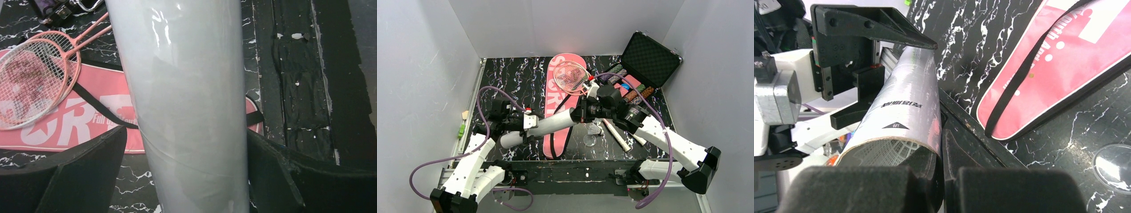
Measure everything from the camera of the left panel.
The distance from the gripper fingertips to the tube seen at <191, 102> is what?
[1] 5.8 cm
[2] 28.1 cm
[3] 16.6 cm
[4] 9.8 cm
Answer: [1]
